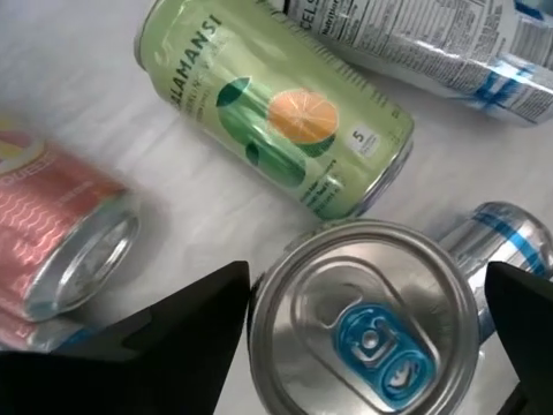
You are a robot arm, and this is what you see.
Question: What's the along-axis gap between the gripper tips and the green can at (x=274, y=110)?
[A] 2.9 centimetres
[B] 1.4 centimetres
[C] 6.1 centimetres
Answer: [C]

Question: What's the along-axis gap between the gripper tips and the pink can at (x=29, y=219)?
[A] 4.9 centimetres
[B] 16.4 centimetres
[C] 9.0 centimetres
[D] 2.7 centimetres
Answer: [D]

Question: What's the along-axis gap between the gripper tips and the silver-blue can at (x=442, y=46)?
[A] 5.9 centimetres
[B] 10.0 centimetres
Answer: [B]

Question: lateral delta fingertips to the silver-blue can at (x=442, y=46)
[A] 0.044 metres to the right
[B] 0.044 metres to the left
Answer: [A]

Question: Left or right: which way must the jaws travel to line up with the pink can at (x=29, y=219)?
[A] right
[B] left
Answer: [B]

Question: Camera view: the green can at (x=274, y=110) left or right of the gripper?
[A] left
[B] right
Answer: [A]

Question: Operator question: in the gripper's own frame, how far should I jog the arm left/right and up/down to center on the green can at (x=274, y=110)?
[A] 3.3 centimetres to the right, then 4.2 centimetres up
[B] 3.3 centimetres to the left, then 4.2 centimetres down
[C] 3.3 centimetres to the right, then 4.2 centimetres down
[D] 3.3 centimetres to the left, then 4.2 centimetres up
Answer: [D]

